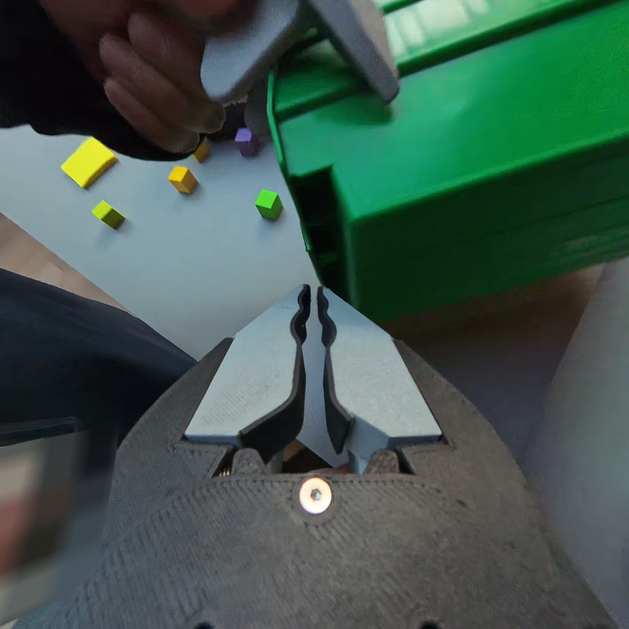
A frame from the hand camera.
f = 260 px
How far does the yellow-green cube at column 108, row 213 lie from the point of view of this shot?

0.401 m

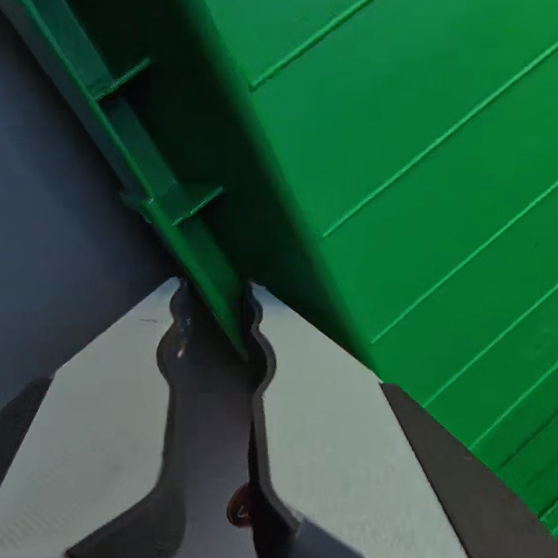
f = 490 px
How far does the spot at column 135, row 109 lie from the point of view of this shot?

0.142 m

